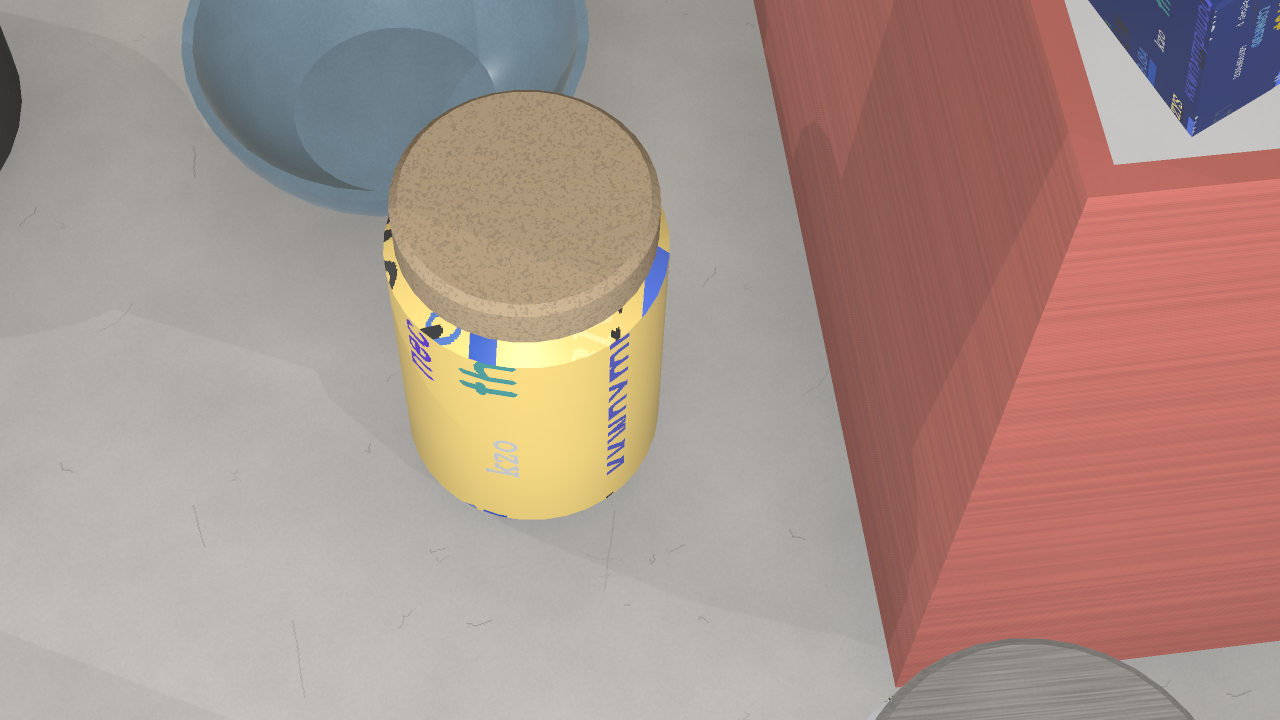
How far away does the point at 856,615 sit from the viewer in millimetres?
516

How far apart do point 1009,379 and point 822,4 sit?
0.17m

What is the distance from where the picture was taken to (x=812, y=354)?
553 mm

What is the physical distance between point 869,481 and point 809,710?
5.9 cm

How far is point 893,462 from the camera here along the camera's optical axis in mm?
481

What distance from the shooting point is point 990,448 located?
15.38 inches

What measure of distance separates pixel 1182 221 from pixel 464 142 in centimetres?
18.3

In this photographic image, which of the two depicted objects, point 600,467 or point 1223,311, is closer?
point 1223,311

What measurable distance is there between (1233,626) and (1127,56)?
14.4 cm

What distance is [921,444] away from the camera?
0.45 meters

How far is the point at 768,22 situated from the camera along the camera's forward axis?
1.936ft

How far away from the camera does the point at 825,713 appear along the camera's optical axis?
503mm

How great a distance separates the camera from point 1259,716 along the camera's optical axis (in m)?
0.51

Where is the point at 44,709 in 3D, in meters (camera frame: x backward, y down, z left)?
(-0.498, 0.086, 0.147)

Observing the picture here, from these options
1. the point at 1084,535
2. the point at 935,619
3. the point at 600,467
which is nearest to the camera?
the point at 1084,535

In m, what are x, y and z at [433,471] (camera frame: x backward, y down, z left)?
(-0.522, 0.029, 0.053)

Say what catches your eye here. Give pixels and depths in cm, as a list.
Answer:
- jar (528, 300): 43.5 cm

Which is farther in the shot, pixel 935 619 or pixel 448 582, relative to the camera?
pixel 448 582
